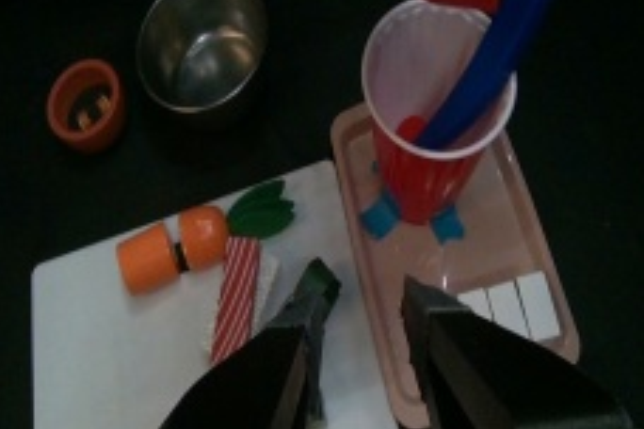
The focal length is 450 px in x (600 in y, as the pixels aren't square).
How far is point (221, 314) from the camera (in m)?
0.32
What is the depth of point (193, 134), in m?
0.40
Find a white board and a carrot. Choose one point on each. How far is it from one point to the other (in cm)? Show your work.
White board: pixel (148, 413), depth: about 32.7 cm
Carrot: pixel (204, 244), depth: about 33.8 cm
Gap across the image: about 10.2 cm
Depth gap = 33.8 - 32.7 = 1.1 cm
Straight-line distance = sqrt(gap across the image^2 + depth gap^2) = sqrt(10.2^2 + 1.1^2) = 10.3 cm
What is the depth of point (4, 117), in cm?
42.0
